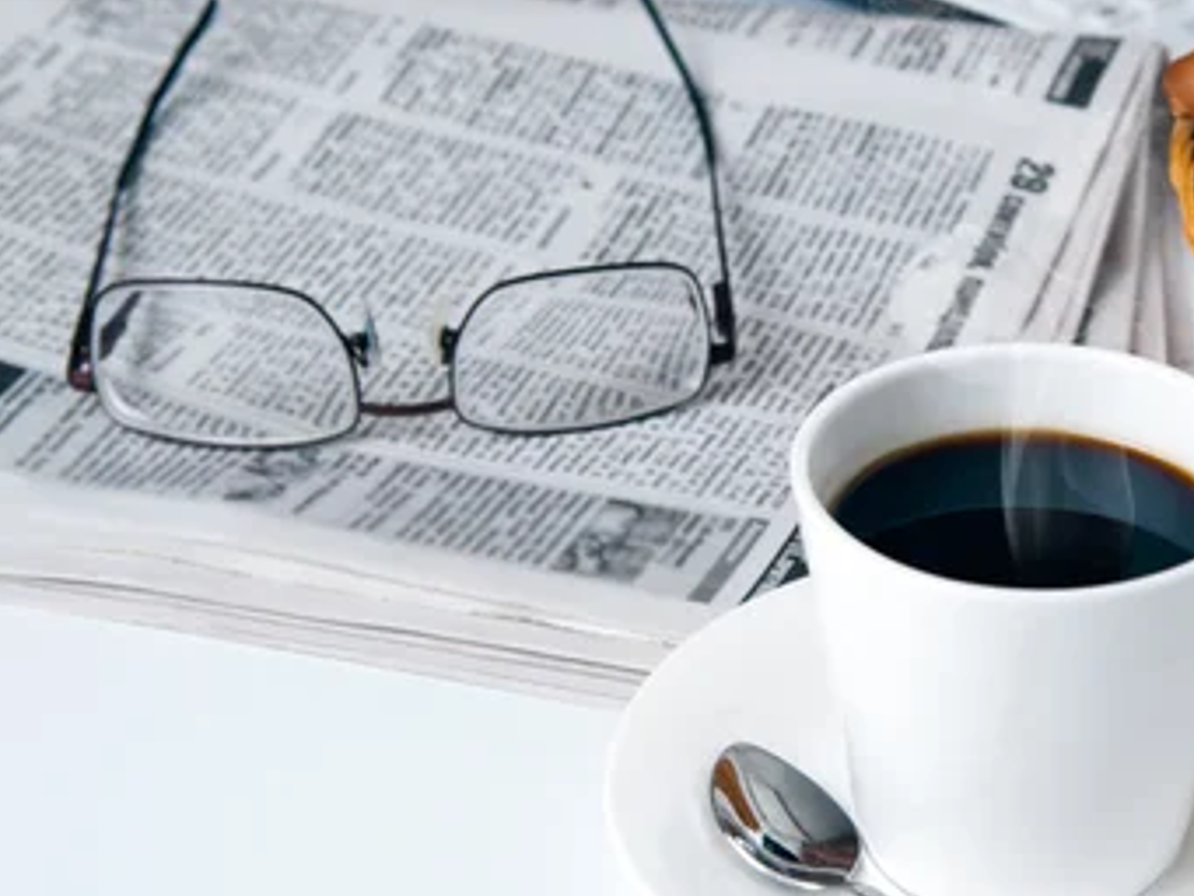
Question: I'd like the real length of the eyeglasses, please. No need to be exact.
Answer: 15 cm

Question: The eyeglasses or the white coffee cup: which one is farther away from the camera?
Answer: The eyeglasses

